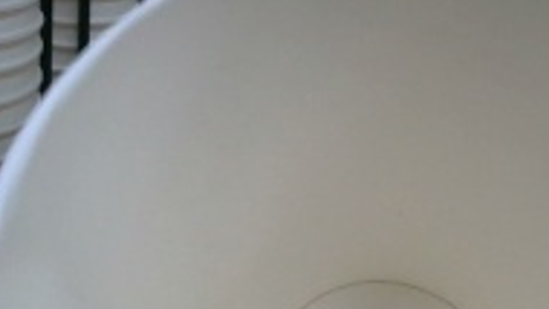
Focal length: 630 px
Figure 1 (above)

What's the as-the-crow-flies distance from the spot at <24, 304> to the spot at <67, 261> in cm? 0.9
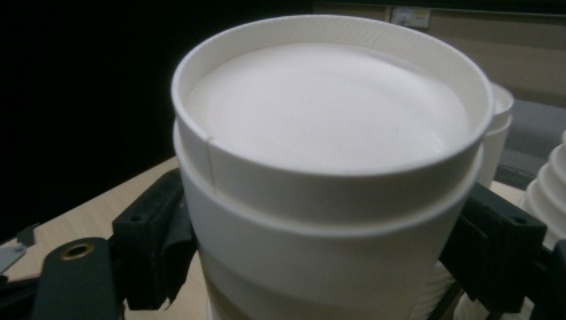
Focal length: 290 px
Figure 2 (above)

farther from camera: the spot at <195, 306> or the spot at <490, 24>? spot at <490, 24>
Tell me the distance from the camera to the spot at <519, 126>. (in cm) 134.1
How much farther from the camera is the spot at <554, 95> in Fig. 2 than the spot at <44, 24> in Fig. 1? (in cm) 92.6
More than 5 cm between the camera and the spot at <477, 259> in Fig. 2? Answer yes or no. yes
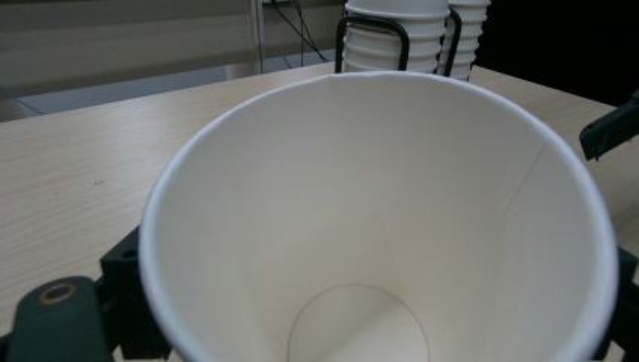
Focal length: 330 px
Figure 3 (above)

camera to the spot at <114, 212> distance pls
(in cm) 26.6
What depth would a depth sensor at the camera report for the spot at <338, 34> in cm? 28.9
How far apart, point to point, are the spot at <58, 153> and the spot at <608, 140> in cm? 49.0
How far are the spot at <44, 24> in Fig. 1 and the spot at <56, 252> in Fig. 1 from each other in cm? 26.4
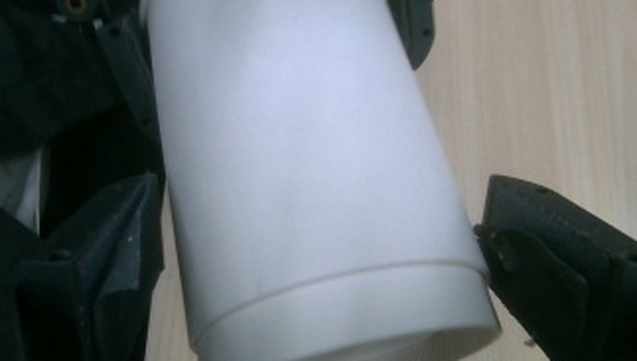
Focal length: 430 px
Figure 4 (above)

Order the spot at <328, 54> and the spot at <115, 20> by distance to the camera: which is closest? spot at <328, 54>
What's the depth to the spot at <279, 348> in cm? 6.6
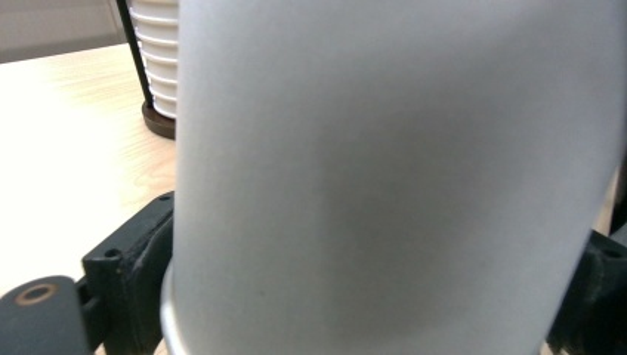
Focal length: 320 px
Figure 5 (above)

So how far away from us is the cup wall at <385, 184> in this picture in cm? 4.8
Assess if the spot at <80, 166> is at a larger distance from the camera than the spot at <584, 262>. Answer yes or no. yes
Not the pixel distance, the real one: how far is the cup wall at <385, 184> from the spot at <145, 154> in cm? 25.0
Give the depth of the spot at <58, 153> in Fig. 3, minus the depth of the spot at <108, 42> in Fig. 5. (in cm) -112.3
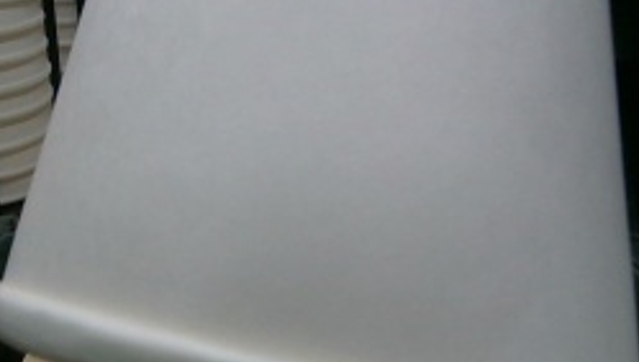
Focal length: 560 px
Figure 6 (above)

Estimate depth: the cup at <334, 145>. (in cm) 5.5
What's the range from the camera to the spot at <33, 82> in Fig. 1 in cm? 30.9
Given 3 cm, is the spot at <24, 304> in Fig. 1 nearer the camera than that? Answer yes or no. no
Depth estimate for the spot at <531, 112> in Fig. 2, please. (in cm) 129.5
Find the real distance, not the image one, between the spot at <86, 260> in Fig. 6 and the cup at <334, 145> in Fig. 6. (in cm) 2.9
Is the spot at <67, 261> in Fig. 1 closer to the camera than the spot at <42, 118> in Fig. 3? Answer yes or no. yes
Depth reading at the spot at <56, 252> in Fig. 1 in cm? 7.4
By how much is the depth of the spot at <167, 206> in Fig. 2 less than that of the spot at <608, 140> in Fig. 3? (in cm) 15.8
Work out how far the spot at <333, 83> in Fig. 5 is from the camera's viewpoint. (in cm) 4.5
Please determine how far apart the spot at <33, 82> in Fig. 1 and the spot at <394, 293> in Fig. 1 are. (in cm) 24.2
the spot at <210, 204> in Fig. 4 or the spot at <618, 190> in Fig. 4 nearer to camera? spot at <210, 204> in Fig. 4
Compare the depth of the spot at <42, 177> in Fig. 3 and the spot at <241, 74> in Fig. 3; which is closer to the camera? spot at <42, 177> in Fig. 3
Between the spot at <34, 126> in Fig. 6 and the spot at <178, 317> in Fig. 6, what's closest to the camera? spot at <178, 317> in Fig. 6
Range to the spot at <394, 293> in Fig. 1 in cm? 12.2
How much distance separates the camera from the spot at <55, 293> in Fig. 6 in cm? 5.8
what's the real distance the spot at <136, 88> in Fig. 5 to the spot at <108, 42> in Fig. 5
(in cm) 143.4
